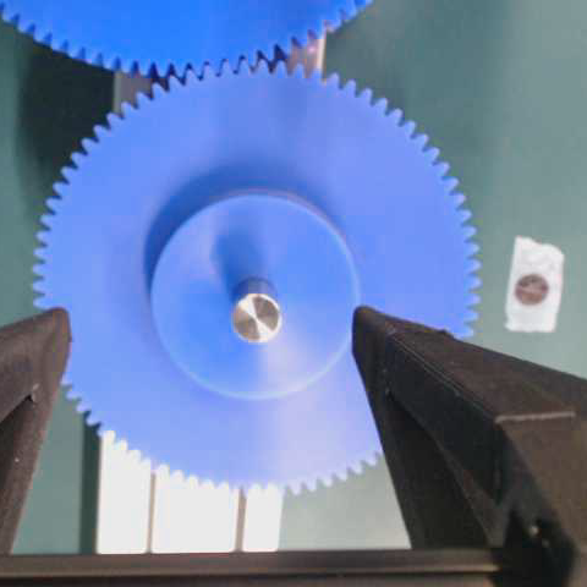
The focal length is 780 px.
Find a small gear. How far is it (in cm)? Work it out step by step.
Location: (274, 190)
Edge pixels: (124, 439), (379, 100)
Size in the image = √((379 − 124)² + (439 − 100)²) = 424 px
Real size ≈ 12.1 cm
Depth = focal length × real size / size in the image = 780 × 12.1 / 424 = 22.3 cm
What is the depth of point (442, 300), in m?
0.218
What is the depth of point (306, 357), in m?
0.214
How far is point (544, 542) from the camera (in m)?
0.087
